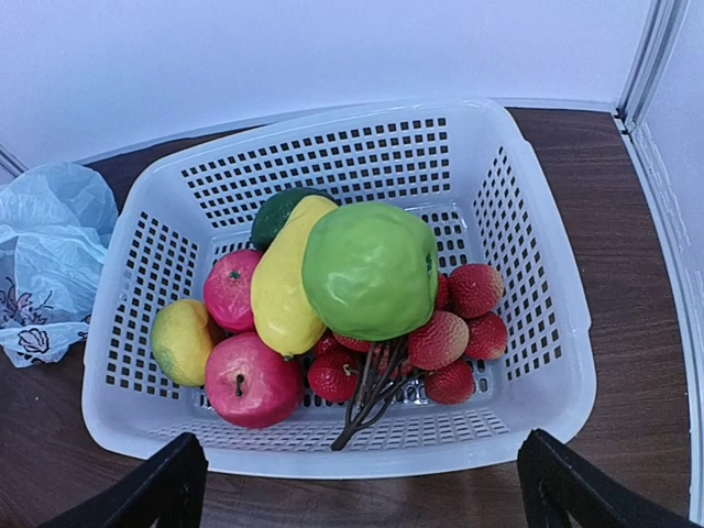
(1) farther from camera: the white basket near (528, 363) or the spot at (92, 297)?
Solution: Farther: the spot at (92, 297)
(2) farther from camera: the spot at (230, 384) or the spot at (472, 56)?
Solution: Farther: the spot at (472, 56)
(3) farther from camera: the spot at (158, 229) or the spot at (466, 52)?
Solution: Farther: the spot at (466, 52)
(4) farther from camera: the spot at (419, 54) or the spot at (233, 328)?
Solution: Farther: the spot at (419, 54)
